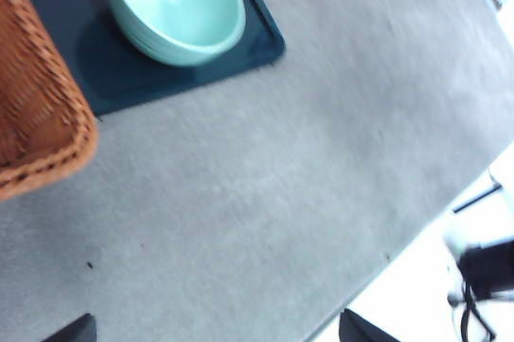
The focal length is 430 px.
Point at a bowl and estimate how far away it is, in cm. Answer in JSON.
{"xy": [181, 29], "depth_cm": 41.4}
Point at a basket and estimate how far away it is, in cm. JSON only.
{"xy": [18, 131], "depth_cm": 30.3}
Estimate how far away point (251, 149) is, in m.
0.423
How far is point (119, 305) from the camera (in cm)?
31.6
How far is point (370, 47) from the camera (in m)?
0.577
